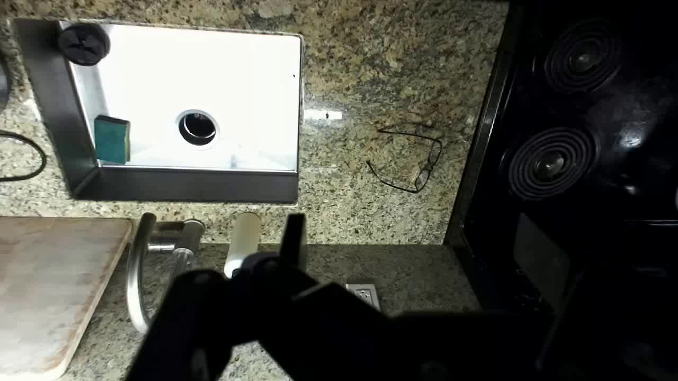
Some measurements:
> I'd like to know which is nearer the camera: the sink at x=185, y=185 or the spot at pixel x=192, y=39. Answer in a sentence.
Depth-wise, of the sink at x=185, y=185 and the spot at pixel x=192, y=39, the nearer is the spot at pixel x=192, y=39.
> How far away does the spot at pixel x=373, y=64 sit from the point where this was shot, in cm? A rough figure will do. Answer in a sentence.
The distance from the camera to the spot at pixel x=373, y=64 is 81 cm.
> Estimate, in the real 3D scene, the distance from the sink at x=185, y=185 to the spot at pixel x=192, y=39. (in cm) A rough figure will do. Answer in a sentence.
The real-world distance between the sink at x=185, y=185 and the spot at pixel x=192, y=39 is approximately 36 cm.
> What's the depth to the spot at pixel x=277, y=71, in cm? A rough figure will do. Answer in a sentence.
The picture puts the spot at pixel x=277, y=71 at a depth of 94 cm.
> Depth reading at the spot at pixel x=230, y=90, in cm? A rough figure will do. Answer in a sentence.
The depth at the spot at pixel x=230, y=90 is 96 cm.
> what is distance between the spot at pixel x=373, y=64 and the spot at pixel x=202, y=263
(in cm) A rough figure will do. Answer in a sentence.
Measured in 3D, the distance from the spot at pixel x=373, y=64 to the spot at pixel x=202, y=263 is 62 cm.
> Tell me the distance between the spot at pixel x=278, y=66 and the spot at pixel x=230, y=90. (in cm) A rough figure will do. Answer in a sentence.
A straight line from the spot at pixel x=278, y=66 to the spot at pixel x=230, y=90 would be 14 cm long.
